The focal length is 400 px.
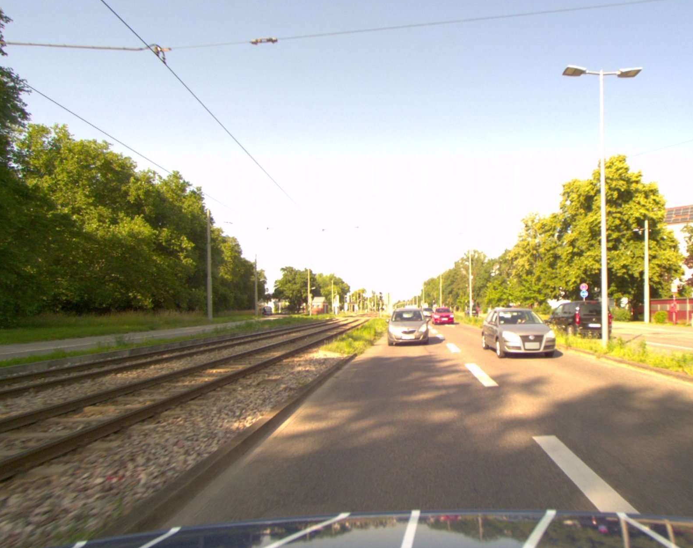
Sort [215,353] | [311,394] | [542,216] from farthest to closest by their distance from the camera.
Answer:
[542,216] → [215,353] → [311,394]

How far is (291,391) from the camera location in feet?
26.3

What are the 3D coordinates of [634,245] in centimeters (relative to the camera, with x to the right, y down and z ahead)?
(2874, -292, 3574)

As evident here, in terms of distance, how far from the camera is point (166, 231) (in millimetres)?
55329

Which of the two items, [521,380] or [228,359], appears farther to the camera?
[228,359]

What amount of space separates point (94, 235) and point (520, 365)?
4533 cm

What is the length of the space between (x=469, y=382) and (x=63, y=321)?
97.1 feet

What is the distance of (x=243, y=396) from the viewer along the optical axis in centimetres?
759

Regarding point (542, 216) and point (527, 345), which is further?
point (542, 216)

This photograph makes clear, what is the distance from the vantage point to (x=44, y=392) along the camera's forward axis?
8.16m

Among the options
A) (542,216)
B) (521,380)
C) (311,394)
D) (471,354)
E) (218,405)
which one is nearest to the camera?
(218,405)

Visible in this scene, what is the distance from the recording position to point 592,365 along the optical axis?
31.9 ft

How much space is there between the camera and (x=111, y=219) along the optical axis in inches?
1985

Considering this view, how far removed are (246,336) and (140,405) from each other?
16604 mm

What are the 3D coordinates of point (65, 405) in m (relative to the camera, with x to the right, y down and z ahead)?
(-4.57, 2.25, 7.48)

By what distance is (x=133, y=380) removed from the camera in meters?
9.67

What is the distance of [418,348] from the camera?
16183mm

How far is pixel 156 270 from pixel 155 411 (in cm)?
4621

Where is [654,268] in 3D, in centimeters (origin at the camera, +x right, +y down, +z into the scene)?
(2894, -66, 3314)

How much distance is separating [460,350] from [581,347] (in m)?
4.38

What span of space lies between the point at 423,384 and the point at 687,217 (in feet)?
233

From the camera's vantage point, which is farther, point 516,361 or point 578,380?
point 516,361

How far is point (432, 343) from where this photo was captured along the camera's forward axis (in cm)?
1881
